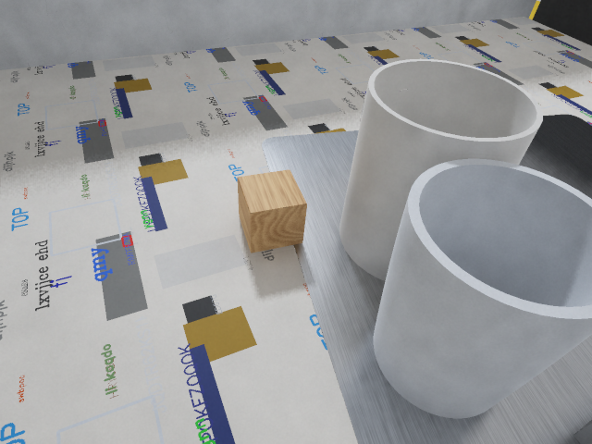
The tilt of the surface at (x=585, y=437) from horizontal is 90 degrees.
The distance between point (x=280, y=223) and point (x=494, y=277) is 13 centimetres.
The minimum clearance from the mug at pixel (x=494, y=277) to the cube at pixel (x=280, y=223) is 7 centimetres.
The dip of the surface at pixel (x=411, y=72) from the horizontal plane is 90 degrees.
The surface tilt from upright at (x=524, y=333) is 2 degrees.
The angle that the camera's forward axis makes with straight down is 46 degrees.
